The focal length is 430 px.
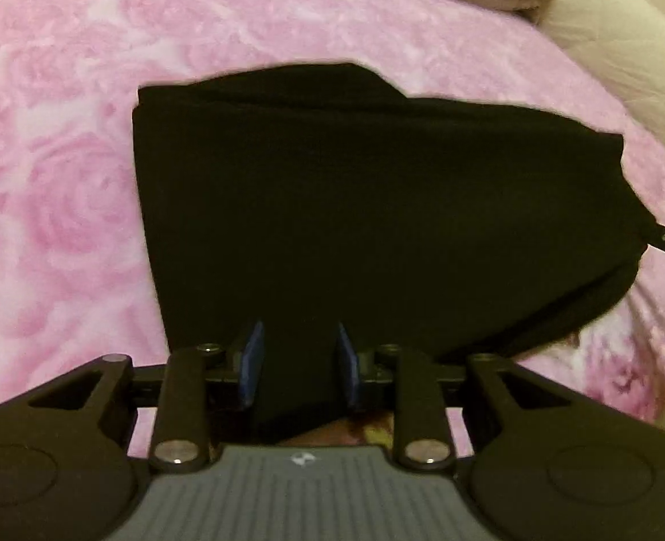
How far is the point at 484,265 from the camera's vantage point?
245mm

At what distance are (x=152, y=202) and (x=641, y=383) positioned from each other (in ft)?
1.222

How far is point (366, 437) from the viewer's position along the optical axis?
17.3cm

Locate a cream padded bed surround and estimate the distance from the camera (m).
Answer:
[655, 61], 0.706 m

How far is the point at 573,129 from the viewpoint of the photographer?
360mm

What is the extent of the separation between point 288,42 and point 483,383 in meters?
0.420

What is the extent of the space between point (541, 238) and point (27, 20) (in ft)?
1.650

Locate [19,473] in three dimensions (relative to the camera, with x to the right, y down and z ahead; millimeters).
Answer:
(-47, 33, 47)

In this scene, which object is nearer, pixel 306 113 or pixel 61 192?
pixel 61 192

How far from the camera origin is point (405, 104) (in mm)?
297

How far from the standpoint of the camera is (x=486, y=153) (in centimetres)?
30.5

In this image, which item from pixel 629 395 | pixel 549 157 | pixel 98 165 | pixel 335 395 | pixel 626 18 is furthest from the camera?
pixel 626 18

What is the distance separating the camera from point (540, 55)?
0.767 m

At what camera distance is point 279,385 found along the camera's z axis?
0.564ft

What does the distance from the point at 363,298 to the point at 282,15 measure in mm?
401

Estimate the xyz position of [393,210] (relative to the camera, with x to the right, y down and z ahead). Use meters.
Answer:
(0.036, -0.035, 0.247)

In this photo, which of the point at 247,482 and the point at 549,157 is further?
the point at 549,157

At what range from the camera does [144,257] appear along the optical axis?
19.7 cm

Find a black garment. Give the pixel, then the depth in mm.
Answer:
[368, 203], 245 mm
